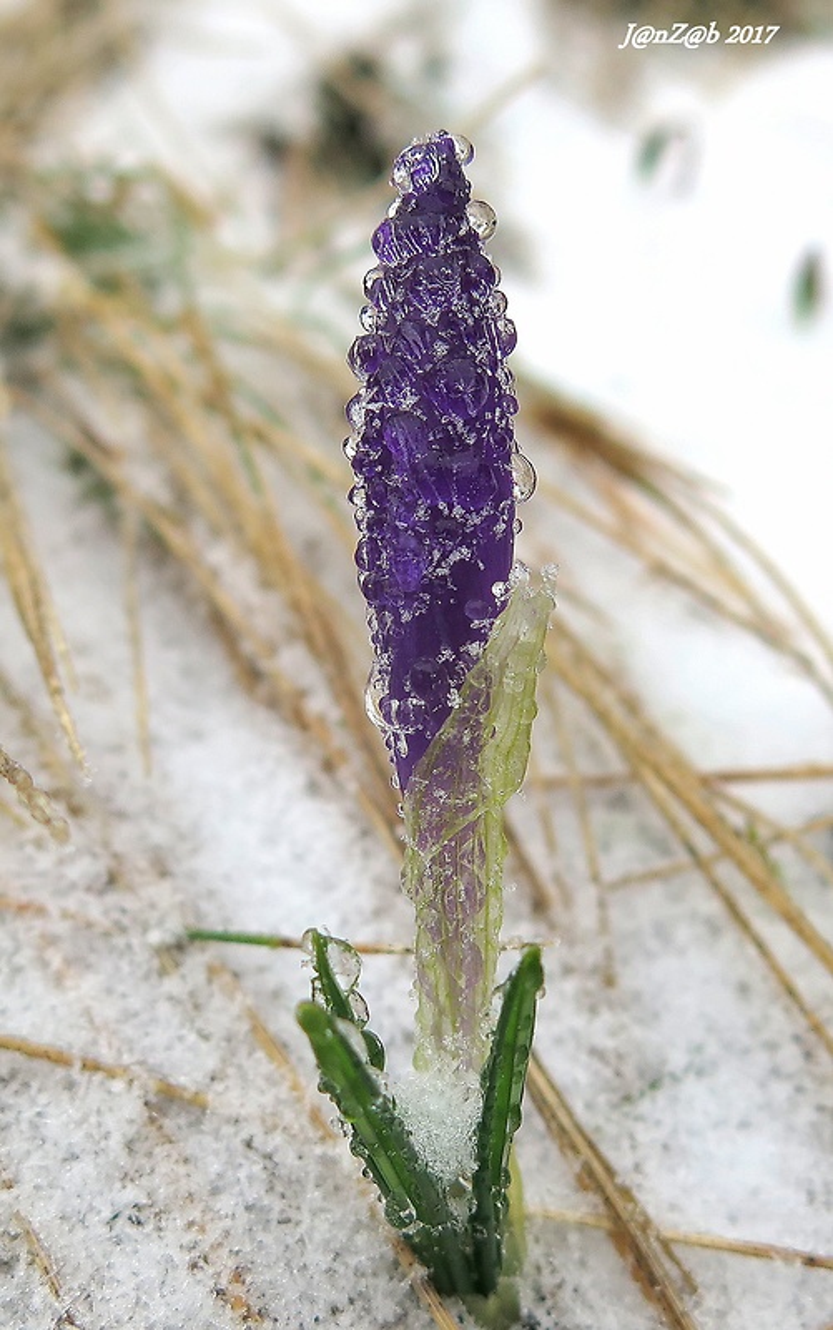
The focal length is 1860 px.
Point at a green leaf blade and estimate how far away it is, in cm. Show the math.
Position in the image: (502, 1116)
Opposite edges: (479, 1289), (529, 950)
Apparent size = √((529 − 479)² + (1289 − 950)²) = 343 px
True size ≈ 1.8 cm
Depth = focal length × true size / apparent size = 1860 × 1.8 / 343 = 9.8 cm
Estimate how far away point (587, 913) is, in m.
0.137
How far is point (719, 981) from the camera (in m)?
0.132
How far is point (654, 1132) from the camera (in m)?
0.120
